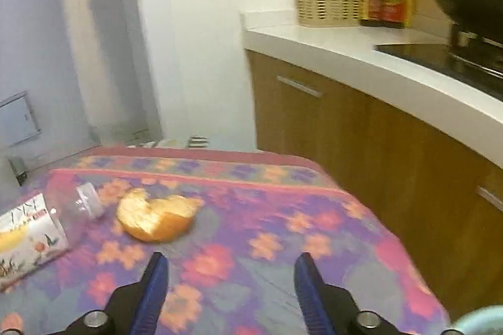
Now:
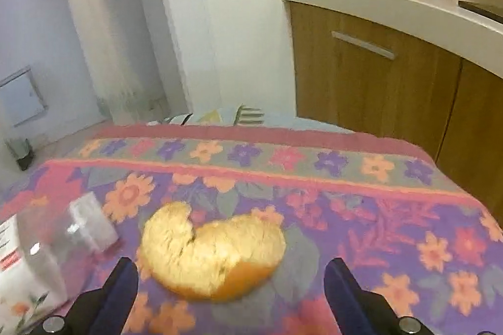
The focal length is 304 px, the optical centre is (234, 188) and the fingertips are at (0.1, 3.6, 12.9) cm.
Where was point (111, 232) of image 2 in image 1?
[101, 204]
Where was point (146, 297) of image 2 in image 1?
[118, 243]
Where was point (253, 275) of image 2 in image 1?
[174, 222]
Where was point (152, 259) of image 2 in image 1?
[123, 218]
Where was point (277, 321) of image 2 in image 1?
[190, 254]
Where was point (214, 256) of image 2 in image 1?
[155, 215]
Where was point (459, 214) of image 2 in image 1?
[326, 201]
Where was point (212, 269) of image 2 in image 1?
[153, 221]
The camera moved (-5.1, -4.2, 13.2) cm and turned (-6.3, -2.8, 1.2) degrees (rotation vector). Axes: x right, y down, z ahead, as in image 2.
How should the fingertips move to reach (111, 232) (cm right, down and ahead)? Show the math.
In image 1: (101, 204)
Lens distortion: small
Corrected for the turn = (101, 204) rotated by (6.3, 2.8, -1.2) degrees = (118, 173)
Parallax in y = 173 - 232 = -59 px
Pixels from centre = 173 - 188 = -15 px
Depth = (focal length * move down - pixels from centre * move ahead) / parallax = (304 * (-4.2) - (-15) * 13.2) / (-59) = (-1276.8 - (-198)) / (-59) = -1078.8 / (-59) = 18.3 cm
Right of the camera ~ -7.9 cm
Down from the camera ~ 2.8 cm
Offset = (right, down, depth) - fingertips = (-7.9, 2.8, 18.3) - (0.1, 3.6, 12.9) = (-8.0, -0.8, 5.4) cm
Would the fingertips close on that exact spot? no
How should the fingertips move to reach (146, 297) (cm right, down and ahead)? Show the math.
In image 1: (118, 243)
Lens distortion: large, but it has little effect on this depth
Corrected for the turn = (118, 243) rotated by (6.3, 2.8, -1.2) degrees = (137, 211)
Parallax in y = 211 - 297 = -86 px
Pixels from centre = 211 - 188 = 23 px
Depth = (focal length * move down - pixels from centre * move ahead) / parallax = (304 * (-4.2) - 23 * 13.2) / (-86) = (-1276.8 - 303.6) / (-86) = -1580.4 / (-86) = 18.4 cm
Right of the camera ~ -5.7 cm
Down from the camera ~ 7.1 cm
Offset = (right, down, depth) - fingertips = (-5.7, 7.1, 18.4) - (0.1, 3.6, 12.9) = (-5.8, 3.5, 5.5) cm
Would the fingertips close on that exact spot? no
